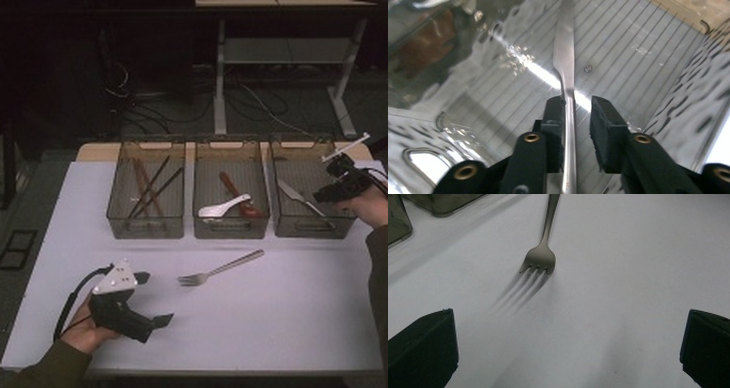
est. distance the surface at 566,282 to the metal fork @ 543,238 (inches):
2.0
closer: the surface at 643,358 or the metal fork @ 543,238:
surface at 643,358
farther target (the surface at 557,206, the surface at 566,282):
surface at 557,206
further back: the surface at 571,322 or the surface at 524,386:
surface at 571,322
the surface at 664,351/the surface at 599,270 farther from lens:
surface at 599,270
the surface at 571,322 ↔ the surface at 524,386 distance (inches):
2.0
